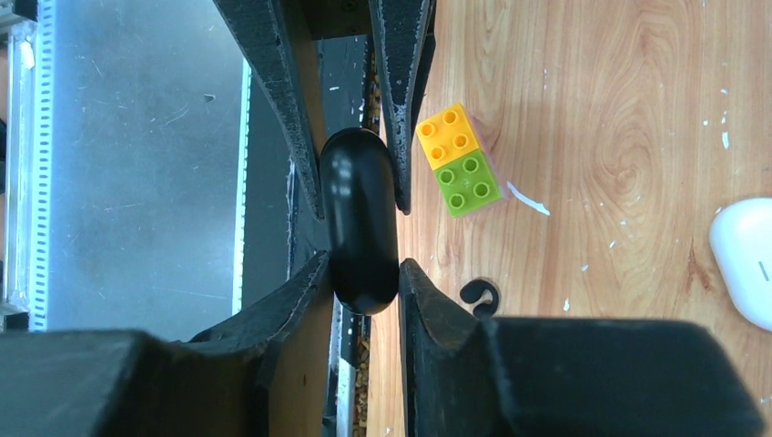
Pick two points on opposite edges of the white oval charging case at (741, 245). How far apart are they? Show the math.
Physical size ≈ 5.8 cm
Edge pixels: (741, 200), (741, 314)
Apparent size = 314 - 200 = 114 px
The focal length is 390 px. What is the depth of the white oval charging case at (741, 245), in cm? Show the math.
Distance = focal length · physical size / apparent size = 390 · 5.8 / 114 = 19.8 cm
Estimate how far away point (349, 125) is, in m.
0.314
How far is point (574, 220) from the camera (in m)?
0.243
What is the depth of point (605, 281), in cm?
23.5
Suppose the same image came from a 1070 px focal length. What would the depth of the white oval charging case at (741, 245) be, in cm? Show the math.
Distance = focal length · physical size / apparent size = 1070 · 5.8 / 114 = 54.4 cm
